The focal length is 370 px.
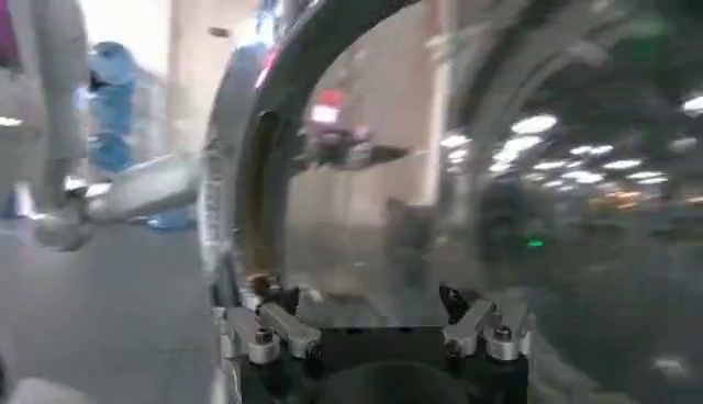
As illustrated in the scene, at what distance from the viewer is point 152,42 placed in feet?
9.921

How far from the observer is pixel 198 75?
3.112 metres

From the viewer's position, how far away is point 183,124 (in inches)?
121.98

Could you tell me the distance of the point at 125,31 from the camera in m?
2.980

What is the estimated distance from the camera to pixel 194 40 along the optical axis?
10.138 ft

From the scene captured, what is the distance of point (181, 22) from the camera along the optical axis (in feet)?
10.036

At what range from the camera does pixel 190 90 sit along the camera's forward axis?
310.4cm
